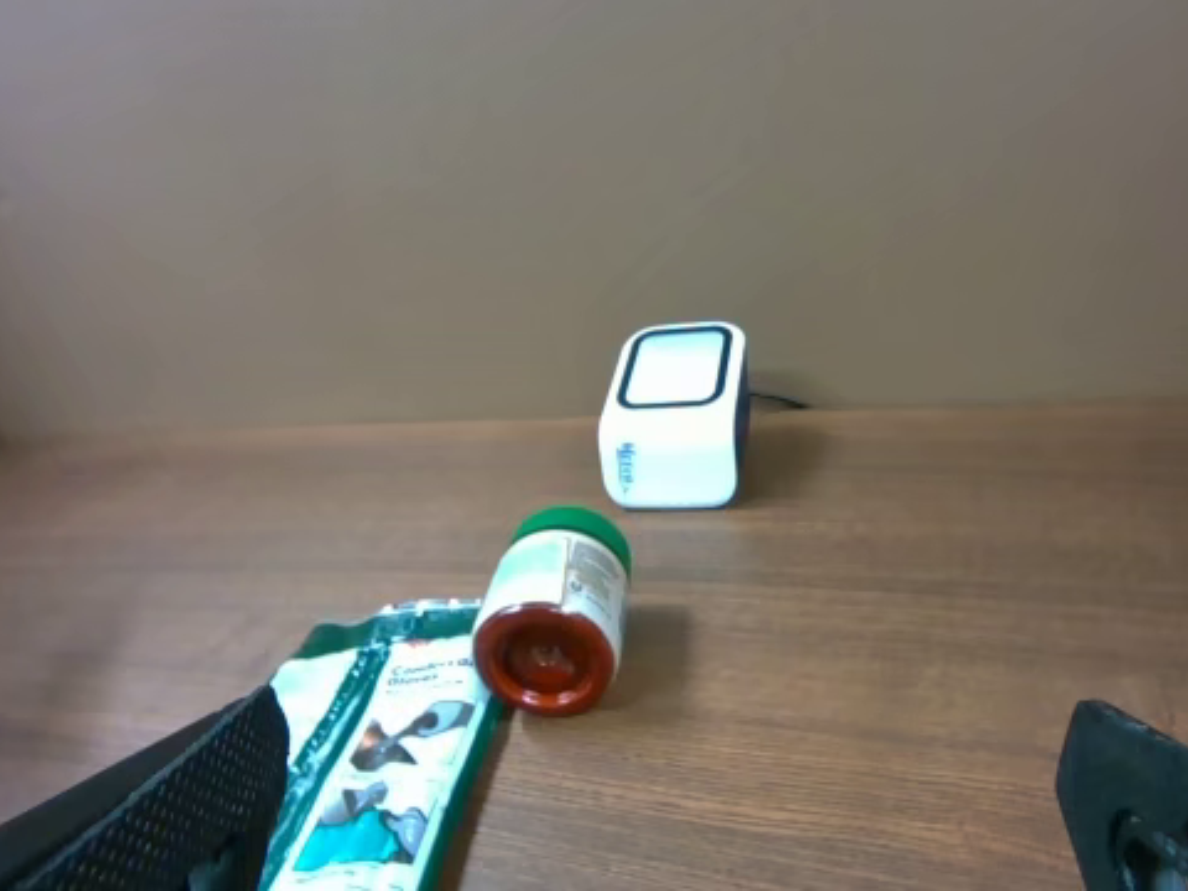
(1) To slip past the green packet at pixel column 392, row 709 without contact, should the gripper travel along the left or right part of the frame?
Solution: Right.
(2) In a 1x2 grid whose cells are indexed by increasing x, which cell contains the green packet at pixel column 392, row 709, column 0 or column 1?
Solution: Column 0.
